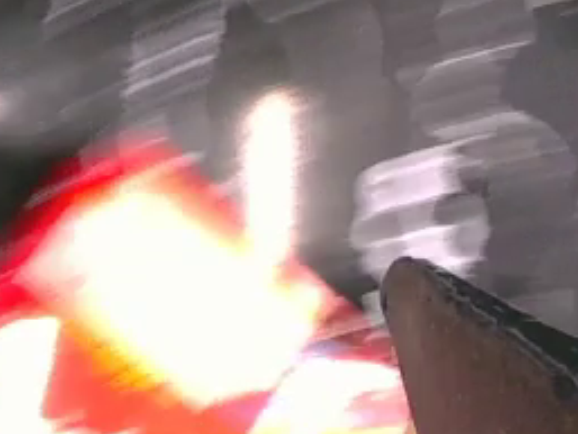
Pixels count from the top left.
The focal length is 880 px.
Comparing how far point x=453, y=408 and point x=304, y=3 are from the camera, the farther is point x=304, y=3.
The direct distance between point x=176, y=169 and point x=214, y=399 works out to 6.5 cm.
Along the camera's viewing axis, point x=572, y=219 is 33.5 cm out.
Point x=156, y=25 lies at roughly 24.1 cm from the camera.
